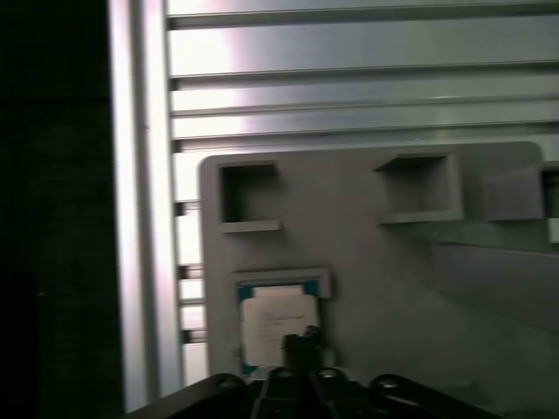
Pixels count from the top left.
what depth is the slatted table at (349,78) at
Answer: 22.3 centimeters
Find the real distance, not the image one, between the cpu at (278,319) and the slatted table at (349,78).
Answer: 15.7 centimeters
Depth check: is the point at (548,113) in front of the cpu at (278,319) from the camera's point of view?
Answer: no
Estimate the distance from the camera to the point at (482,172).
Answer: 21.6 centimeters
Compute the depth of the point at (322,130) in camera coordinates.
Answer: 22.1 centimeters
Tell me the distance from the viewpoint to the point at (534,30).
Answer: 22.5 centimeters
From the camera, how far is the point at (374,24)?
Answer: 22.3 centimeters
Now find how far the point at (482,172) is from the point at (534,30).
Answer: 10.3 centimeters
